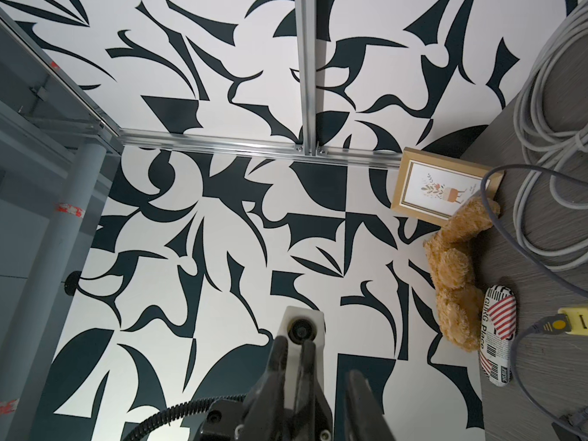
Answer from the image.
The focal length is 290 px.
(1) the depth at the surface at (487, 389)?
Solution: 52.4 cm
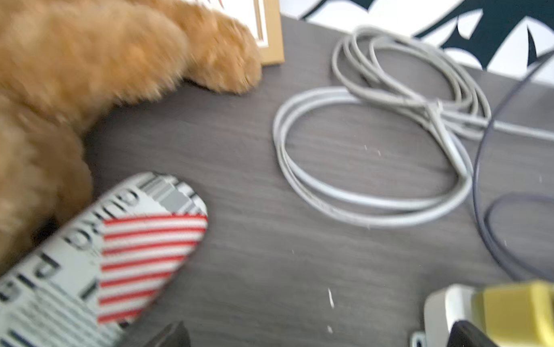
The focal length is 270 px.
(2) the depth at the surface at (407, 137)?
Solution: 26.6 cm
